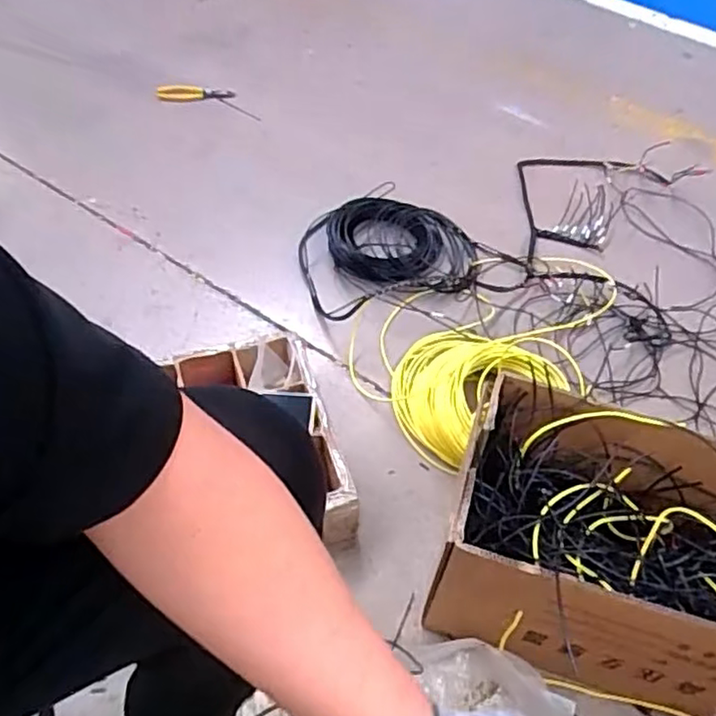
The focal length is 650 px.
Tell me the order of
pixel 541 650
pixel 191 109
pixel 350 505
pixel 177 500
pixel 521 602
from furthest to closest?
1. pixel 191 109
2. pixel 350 505
3. pixel 541 650
4. pixel 521 602
5. pixel 177 500

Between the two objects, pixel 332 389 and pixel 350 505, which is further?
pixel 332 389

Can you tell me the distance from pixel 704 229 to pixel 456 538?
3.274 ft

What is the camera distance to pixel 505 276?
1.113 m

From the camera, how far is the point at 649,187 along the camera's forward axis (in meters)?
1.294

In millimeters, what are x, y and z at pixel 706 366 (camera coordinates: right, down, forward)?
(576, 13, 1038)

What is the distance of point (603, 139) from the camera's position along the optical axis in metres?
1.337

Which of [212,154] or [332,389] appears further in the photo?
[212,154]

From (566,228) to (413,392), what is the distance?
514 millimetres

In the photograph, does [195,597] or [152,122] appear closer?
[195,597]

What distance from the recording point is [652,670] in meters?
0.666

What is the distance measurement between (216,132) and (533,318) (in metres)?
0.859

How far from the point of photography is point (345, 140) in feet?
5.128

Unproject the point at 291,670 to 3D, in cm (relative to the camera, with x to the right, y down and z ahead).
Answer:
(-3.2, 15.2, 32.6)

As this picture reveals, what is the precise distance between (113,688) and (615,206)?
113.7cm

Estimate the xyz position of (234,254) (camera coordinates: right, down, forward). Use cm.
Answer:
(-25.8, -22.3, 136.6)

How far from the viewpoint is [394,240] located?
3.808 feet

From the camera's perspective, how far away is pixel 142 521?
307mm

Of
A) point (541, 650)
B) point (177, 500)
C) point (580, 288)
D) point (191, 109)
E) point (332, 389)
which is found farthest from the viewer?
point (191, 109)

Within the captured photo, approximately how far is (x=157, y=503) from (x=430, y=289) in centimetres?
83.7

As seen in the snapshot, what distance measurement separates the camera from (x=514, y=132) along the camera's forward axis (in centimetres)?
138.2

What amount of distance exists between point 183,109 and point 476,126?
66.9cm

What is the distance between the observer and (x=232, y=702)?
567 mm
